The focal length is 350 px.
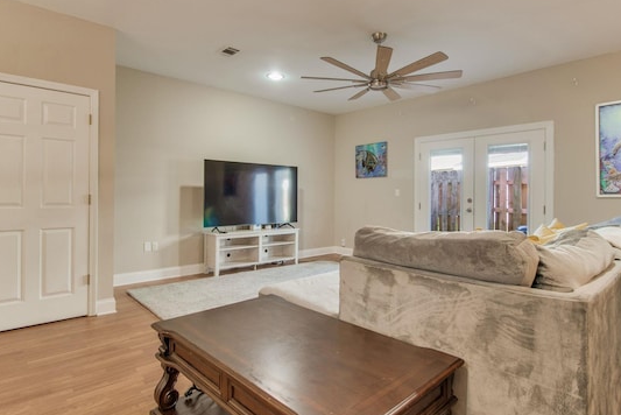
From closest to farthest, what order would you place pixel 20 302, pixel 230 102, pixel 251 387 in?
pixel 251 387 → pixel 20 302 → pixel 230 102

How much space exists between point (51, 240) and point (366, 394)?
10.3 feet

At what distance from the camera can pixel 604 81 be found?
3.61 m

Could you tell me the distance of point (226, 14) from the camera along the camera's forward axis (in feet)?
10.0

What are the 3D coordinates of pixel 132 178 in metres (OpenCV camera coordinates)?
(-2.20, -0.35, 4.44)

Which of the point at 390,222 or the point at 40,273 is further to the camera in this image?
the point at 390,222

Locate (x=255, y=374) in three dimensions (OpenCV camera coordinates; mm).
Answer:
(-177, 547, 1156)

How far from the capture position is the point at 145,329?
2944 millimetres

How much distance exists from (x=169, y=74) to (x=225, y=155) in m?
1.28

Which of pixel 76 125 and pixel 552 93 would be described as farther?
pixel 552 93

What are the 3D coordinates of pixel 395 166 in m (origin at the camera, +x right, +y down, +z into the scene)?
(1.42, -0.68, 5.70)

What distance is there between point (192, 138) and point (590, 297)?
4769mm

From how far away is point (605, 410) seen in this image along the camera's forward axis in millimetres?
1242

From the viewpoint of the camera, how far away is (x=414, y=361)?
124cm

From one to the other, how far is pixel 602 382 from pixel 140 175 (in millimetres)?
4694

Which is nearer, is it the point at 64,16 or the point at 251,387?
the point at 251,387

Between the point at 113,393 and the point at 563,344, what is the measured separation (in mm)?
2200

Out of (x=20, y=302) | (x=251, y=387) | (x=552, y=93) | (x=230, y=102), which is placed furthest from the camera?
(x=230, y=102)

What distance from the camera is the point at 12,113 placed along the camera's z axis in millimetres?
2931

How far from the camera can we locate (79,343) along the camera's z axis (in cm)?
269

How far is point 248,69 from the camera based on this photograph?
14.2 ft

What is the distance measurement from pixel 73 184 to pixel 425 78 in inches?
131

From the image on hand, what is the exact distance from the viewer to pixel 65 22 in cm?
312
